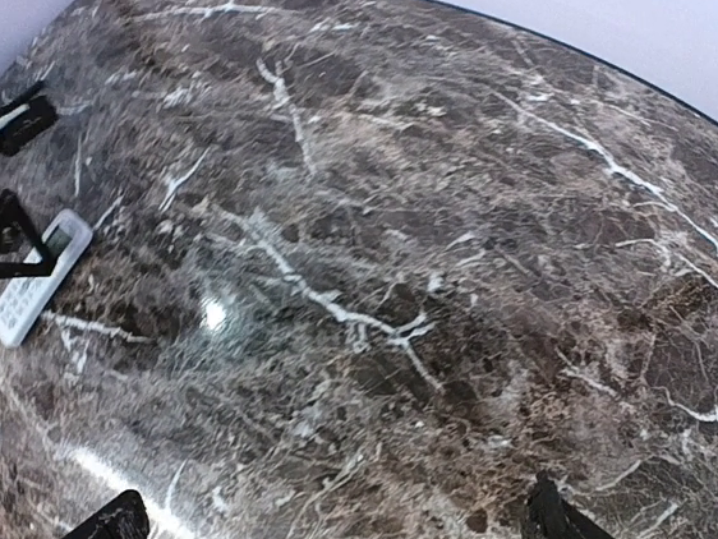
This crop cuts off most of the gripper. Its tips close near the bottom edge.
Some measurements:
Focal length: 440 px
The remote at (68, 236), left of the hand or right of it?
left

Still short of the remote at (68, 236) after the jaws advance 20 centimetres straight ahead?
yes

